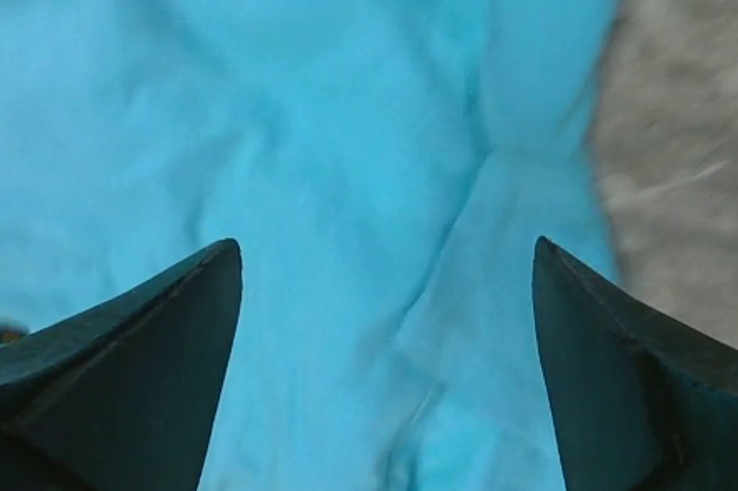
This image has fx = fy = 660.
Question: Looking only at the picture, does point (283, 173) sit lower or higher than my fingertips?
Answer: Higher

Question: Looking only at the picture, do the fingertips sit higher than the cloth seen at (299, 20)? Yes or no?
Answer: No

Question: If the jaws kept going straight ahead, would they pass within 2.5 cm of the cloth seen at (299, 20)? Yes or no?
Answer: No

